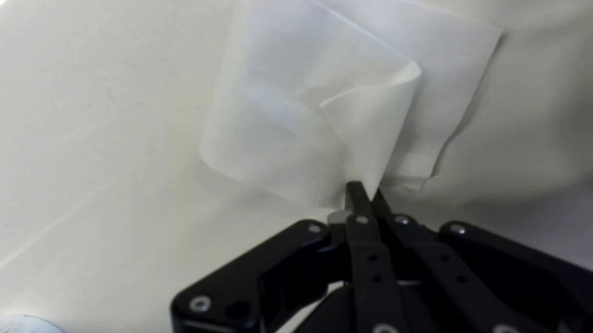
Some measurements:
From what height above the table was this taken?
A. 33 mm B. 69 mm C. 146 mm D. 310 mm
C.
